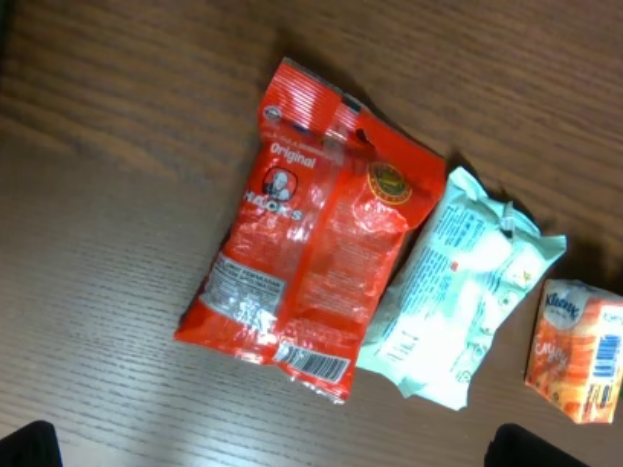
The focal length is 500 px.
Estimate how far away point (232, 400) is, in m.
0.320
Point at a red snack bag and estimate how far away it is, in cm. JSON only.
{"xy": [345, 185], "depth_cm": 26.0}
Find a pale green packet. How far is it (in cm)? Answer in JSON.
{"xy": [481, 260], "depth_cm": 28.4}
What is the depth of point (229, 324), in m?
0.276
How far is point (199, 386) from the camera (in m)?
0.316
